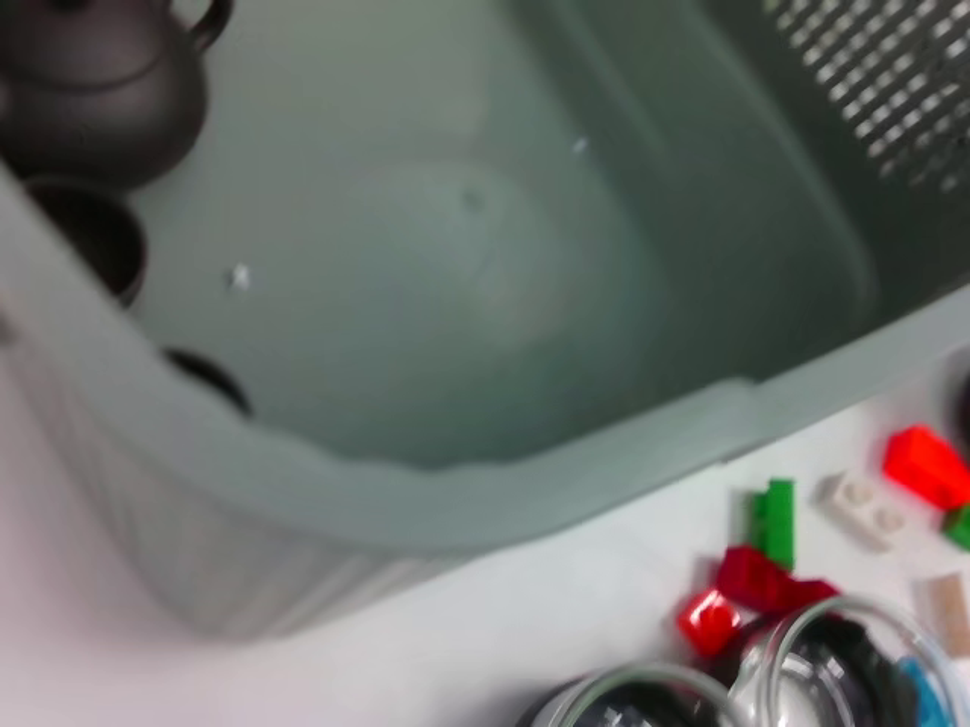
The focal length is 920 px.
The green block at (773, 508) should sit in the middle of the final image. Trimming is not allowed, only adding canvas: which side, left or right?
right
Would a left-to-right scan of this photo reach the green block at (773, 508) before the red block at (920, 461)?
yes
If the photo were flipped horizontally, which side would the white block at (851, 500) be on, right or left?
left
